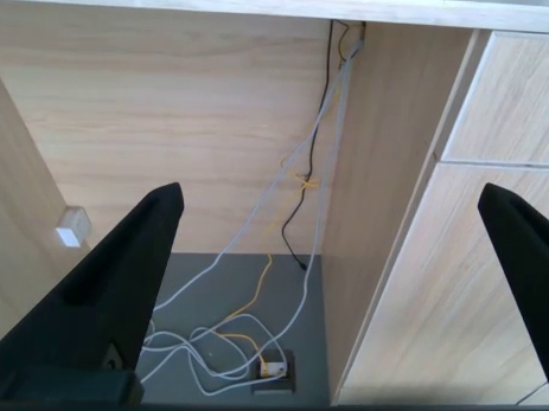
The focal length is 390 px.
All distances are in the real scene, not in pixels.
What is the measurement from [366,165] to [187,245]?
2.503 feet

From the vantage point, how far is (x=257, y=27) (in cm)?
76.0

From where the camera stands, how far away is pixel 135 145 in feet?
3.208

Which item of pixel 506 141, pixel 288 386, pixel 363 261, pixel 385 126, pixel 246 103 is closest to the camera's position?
pixel 506 141

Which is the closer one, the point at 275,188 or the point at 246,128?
the point at 246,128

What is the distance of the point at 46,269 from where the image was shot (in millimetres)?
1037

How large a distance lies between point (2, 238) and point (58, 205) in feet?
0.691

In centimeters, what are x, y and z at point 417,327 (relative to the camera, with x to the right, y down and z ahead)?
(22.2, 18.8, 59.4)

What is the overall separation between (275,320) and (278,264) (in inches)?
7.00

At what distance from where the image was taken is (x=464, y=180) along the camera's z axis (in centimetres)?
36.7

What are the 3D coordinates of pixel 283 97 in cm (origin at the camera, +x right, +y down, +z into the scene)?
(2.4, -23.1, 85.8)

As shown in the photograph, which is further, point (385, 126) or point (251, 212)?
point (251, 212)

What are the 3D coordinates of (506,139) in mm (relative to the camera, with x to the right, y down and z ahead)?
(203, -58, 331)

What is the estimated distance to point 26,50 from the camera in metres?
0.829

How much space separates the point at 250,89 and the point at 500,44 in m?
0.628

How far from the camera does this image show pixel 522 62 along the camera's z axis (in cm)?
28.2

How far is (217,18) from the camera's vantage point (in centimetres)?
76.5

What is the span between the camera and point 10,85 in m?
0.885

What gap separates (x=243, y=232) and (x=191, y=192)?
0.650 feet

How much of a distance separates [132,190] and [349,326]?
0.672m

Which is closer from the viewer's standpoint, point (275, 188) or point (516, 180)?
point (516, 180)

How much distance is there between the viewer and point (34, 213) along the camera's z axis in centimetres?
99.1

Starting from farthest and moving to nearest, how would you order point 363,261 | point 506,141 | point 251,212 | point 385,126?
1. point 251,212
2. point 363,261
3. point 385,126
4. point 506,141
